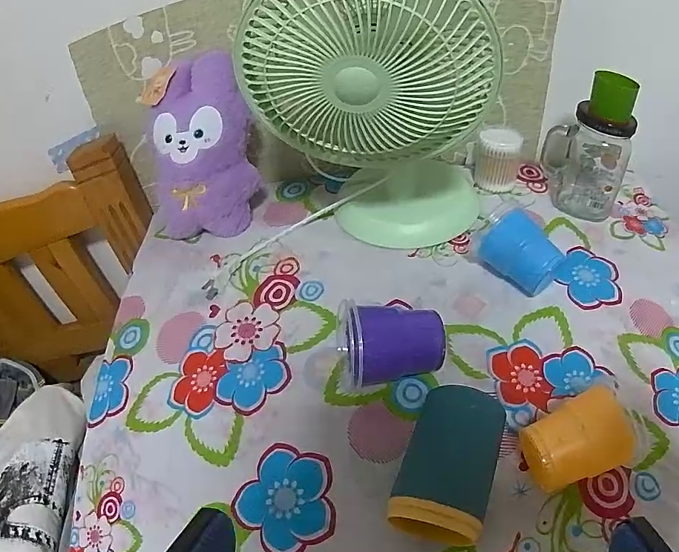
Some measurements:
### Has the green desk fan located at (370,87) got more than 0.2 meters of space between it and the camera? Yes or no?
yes

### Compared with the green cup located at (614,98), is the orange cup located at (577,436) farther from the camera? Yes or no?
no

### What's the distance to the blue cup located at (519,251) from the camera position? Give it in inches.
I'd estimate 16.3 inches.

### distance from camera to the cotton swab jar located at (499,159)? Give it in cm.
52.8 centimeters.

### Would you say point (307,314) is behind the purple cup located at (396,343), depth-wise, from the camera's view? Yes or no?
yes

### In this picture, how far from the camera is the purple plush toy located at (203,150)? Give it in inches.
The purple plush toy located at (203,150) sits about 19.6 inches away.

